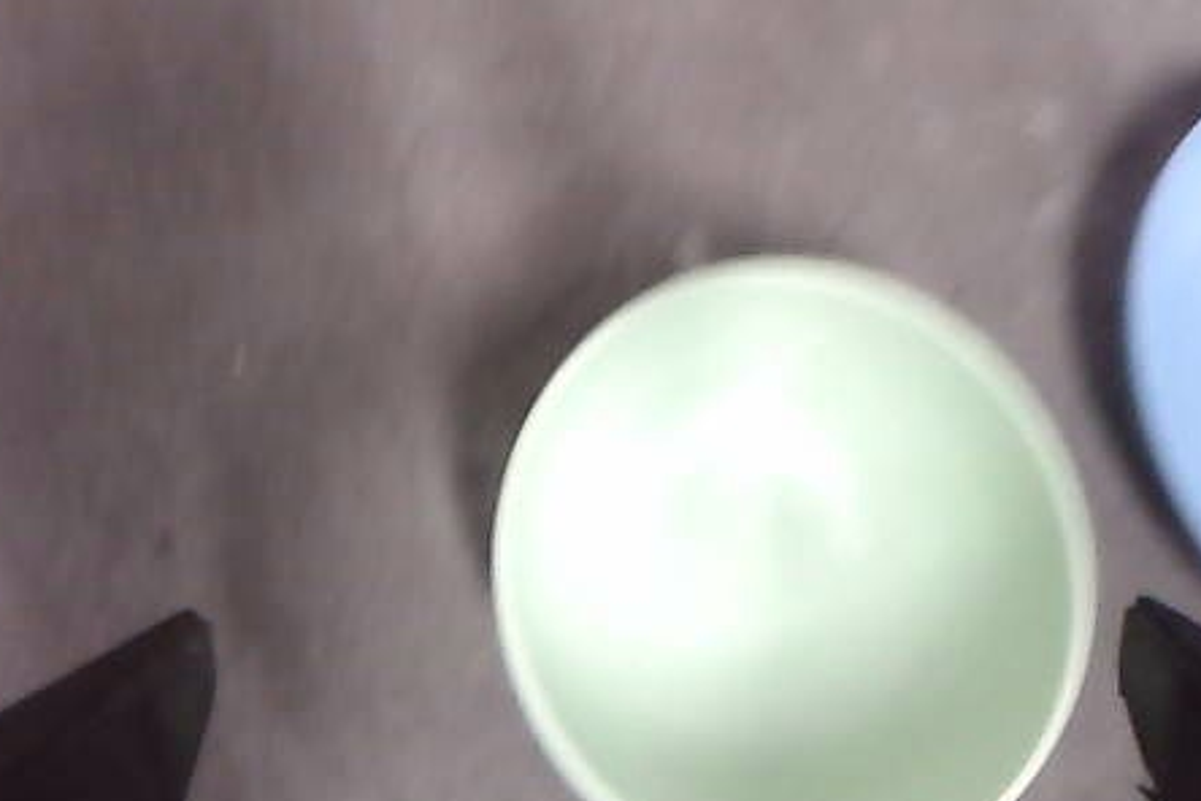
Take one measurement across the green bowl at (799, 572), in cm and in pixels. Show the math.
True size ≈ 13.6 cm
Edges: (570, 354), (1012, 796)
Size in the image = √((1012 − 570)² + (796 − 354)²) = 625 px
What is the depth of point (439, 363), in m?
0.315
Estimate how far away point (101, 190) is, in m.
0.305
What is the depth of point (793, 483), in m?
0.330
